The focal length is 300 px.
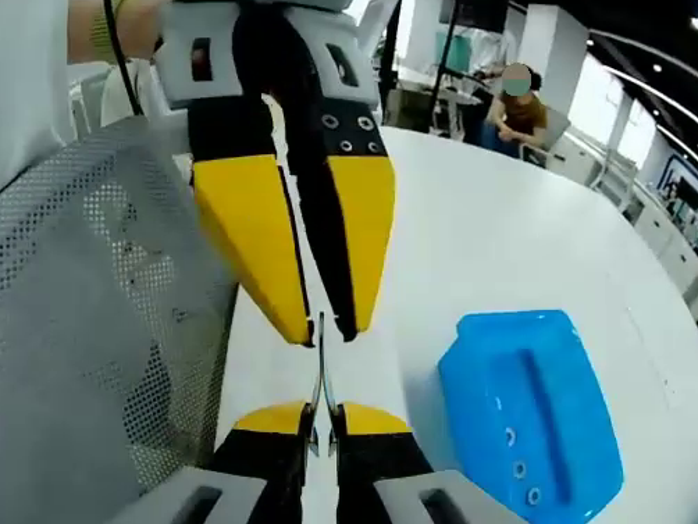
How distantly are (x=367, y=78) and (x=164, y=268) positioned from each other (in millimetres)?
178

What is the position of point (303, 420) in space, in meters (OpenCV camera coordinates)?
(-0.014, 0.052, 0.085)

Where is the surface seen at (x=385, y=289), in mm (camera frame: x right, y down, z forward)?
(33, 25, 261)

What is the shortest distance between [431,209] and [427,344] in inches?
8.36

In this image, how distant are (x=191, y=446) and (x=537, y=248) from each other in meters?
0.467

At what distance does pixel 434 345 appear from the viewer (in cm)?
22.6

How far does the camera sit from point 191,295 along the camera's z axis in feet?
0.642

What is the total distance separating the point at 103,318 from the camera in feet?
0.440

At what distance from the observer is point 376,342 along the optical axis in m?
0.220

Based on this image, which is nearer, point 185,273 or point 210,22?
point 210,22

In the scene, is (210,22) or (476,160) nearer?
(210,22)

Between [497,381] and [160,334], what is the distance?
0.256 meters

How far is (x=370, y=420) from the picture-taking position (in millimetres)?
88

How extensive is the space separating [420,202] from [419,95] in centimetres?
245.3

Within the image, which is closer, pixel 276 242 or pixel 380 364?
pixel 276 242

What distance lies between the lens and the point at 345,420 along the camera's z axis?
87 millimetres

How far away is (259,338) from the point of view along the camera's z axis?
0.202 m

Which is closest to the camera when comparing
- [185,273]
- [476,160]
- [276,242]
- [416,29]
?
[276,242]

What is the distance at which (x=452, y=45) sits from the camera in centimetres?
136.7

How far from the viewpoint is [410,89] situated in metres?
1.776

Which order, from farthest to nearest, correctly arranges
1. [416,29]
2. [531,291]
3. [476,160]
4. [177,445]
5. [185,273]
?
1. [416,29]
2. [476,160]
3. [531,291]
4. [185,273]
5. [177,445]

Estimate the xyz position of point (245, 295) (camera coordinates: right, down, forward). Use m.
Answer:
(-0.083, 0.027, 0.226)

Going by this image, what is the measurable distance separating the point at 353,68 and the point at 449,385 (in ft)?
0.657
